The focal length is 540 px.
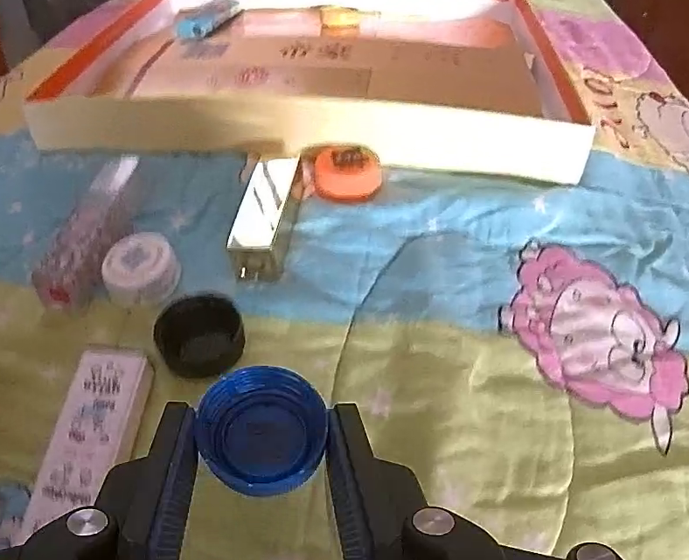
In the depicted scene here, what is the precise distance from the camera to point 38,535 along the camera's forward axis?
6.8 cm

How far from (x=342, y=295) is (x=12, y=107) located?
28.4 cm

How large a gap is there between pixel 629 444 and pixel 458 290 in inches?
3.36

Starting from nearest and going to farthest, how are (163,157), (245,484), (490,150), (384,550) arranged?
(384,550)
(245,484)
(490,150)
(163,157)

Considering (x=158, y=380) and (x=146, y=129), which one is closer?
(x=158, y=380)

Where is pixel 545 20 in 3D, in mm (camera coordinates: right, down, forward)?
(186, -227, 420)

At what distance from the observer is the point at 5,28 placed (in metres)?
2.250

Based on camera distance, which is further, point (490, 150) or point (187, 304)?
point (490, 150)

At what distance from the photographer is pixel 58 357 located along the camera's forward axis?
0.177 m

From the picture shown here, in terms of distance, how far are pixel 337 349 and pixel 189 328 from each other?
51 mm

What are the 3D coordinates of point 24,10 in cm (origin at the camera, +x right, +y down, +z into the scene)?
(-160.5, -141.5, 217.9)

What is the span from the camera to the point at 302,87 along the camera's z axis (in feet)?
0.988

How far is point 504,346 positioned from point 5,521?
0.577ft

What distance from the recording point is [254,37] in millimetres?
350

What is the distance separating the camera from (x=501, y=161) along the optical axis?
0.244m

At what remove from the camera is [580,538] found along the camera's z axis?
136 mm

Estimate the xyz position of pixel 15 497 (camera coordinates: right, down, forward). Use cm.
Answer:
(-10.2, 7.1, 13.9)

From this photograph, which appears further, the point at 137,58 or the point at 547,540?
the point at 137,58

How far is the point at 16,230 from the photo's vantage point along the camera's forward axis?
22.4 centimetres

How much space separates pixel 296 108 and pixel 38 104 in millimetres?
144

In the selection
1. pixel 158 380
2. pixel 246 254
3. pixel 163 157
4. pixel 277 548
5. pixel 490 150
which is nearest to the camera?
pixel 277 548

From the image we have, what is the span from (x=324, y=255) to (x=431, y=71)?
169mm

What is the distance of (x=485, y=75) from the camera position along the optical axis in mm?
314
